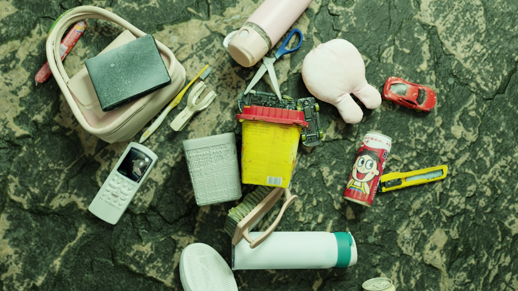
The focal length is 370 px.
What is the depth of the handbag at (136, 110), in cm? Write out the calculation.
Endpoints: (57, 18), (154, 116)
Real size ≈ 24.2 cm
Size in the image = √((154 − 57)² + (116 − 18)²) = 138 px
Distance from the camera = focal length × real size / size in the image = 370 × 24.2 / 138 = 64.9 cm
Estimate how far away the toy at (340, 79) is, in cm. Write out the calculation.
Endpoints: (306, 54), (360, 120)
Real size ≈ 16.0 cm
Size in the image = √((360 − 306)² + (120 − 54)²) = 85 px
Distance from the camera = focal length × real size / size in the image = 370 × 16.0 / 85 = 69.6 cm
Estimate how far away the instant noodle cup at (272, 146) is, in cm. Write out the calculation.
Endpoints: (273, 107), (273, 186)
Real size ≈ 13.2 cm
Size in the image = 186 − 107 = 79 px
Distance from the camera = focal length × real size / size in the image = 370 × 13.2 / 79 = 61.8 cm
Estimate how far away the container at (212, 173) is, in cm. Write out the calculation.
Endpoints: (208, 136), (219, 203)
Real size ≈ 11.9 cm
Size in the image = √((219 − 208)² + (203 − 136)²) = 68 px
Distance from the camera = focal length × real size / size in the image = 370 × 11.9 / 68 = 64.8 cm
